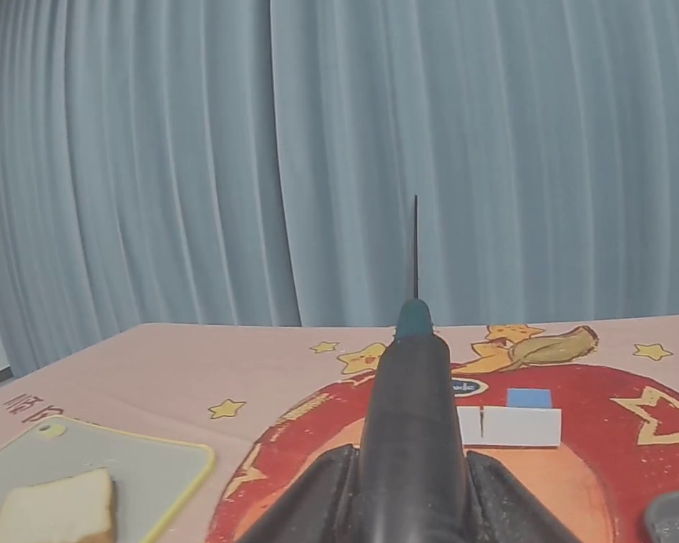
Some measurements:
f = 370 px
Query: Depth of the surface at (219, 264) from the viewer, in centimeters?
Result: Depth: 127.9 cm.
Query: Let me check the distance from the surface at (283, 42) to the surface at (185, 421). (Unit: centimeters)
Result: 100.9 cm
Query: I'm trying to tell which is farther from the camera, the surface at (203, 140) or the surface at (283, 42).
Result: The surface at (203, 140) lies farther out.
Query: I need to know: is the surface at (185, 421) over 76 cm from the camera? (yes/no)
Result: no
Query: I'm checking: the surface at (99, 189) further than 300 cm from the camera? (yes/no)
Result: no
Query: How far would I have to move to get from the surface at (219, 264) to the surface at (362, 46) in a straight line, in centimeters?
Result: Somewhere around 82.7 cm.
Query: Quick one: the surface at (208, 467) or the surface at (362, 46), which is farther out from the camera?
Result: The farther one is the surface at (362, 46).
